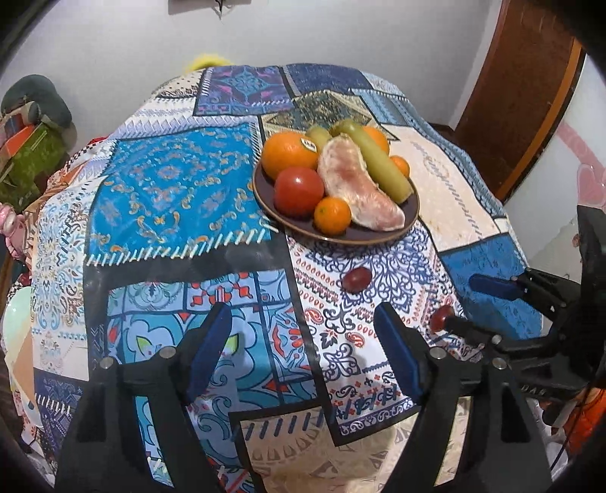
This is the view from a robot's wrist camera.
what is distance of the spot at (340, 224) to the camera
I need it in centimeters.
19.6 centimeters
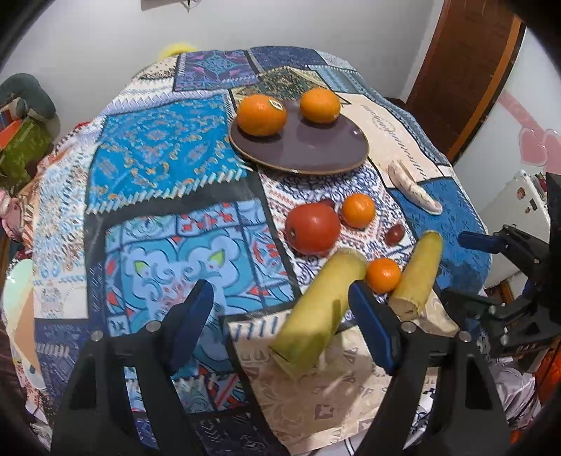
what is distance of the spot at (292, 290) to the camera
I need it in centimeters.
17.6 centimeters
